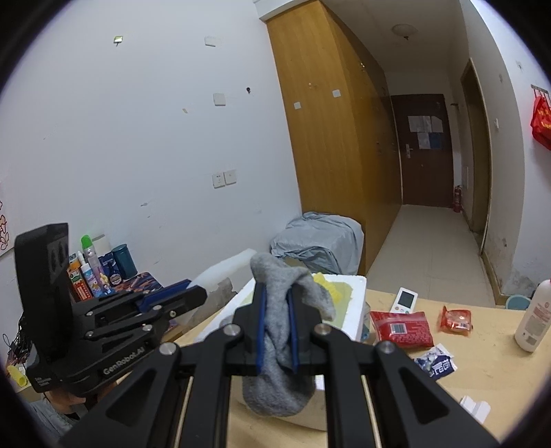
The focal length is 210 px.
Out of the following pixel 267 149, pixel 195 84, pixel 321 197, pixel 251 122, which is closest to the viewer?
pixel 195 84

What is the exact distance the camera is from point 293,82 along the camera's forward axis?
1420 millimetres

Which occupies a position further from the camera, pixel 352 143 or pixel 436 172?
pixel 436 172

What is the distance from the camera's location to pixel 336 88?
1.247 metres

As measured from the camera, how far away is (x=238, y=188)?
1.324 meters

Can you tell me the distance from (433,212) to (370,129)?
2.157 metres

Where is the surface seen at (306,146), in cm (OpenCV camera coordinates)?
(24.9, -71.7, 161.5)

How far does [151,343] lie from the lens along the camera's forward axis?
0.104 metres

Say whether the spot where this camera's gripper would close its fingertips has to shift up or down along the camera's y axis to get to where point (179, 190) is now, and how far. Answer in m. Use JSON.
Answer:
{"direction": "up", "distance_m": 0.270}

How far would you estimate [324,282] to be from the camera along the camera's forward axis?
0.839ft

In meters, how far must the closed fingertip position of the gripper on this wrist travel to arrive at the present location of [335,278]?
0.181

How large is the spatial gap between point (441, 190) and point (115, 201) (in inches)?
167.23

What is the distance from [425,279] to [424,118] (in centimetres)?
289.2

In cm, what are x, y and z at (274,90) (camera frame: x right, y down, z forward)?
(-1.6, -119.5, 145.7)

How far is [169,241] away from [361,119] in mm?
1636

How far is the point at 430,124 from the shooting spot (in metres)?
2.519

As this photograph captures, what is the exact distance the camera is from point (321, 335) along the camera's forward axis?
72 mm

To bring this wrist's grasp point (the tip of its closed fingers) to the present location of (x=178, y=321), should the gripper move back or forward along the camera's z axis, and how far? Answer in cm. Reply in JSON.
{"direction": "forward", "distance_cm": 3.4}

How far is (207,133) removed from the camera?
3.602ft

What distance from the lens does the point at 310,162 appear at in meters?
1.654

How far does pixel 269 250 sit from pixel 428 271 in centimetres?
146.8

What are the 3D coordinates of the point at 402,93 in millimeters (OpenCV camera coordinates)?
(2209, -2474, 2589)

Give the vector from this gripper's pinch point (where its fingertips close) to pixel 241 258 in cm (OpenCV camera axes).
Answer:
(-3.4, -1.4, 7.0)

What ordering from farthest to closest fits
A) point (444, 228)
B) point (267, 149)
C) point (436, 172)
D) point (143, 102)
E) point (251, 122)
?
point (436, 172) > point (444, 228) > point (267, 149) > point (251, 122) > point (143, 102)

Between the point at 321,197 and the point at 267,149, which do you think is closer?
the point at 267,149

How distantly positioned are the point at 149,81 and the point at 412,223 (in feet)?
10.665

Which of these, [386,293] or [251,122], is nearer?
[386,293]
